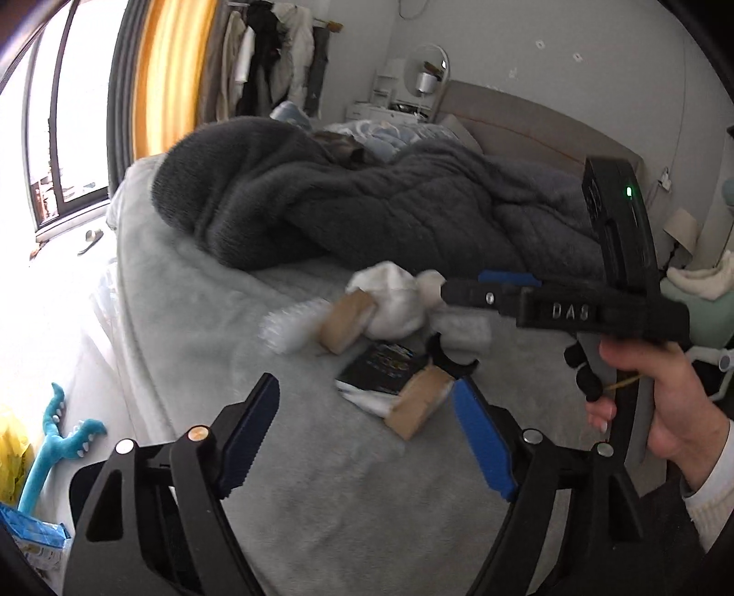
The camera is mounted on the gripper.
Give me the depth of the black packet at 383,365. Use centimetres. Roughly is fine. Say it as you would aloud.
Twenty-two centimetres.
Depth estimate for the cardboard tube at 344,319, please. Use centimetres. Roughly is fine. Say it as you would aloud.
Twenty-two centimetres.
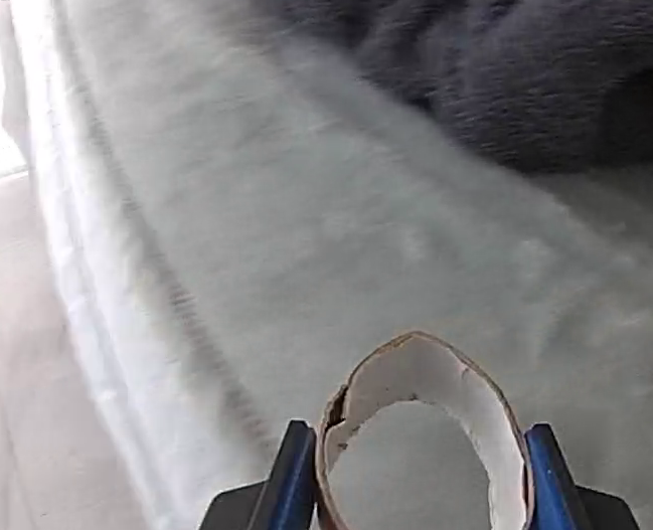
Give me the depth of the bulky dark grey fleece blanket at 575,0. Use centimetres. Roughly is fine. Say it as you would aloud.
Twenty centimetres.
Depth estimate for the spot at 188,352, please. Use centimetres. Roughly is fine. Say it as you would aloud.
Twenty centimetres.
